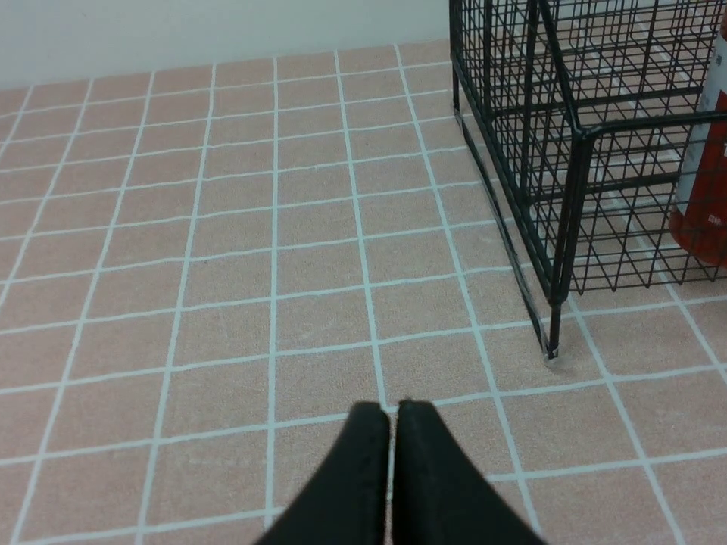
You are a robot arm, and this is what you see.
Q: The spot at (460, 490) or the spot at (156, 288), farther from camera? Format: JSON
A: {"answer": "spot at (156, 288)"}
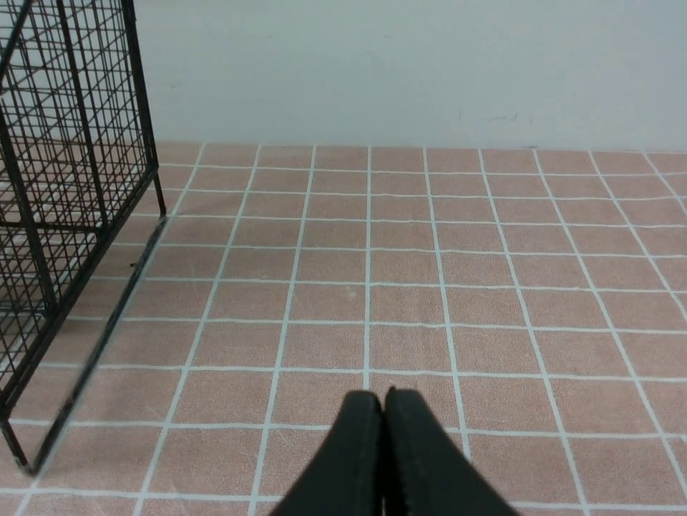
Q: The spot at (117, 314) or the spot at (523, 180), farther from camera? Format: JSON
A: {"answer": "spot at (523, 180)"}
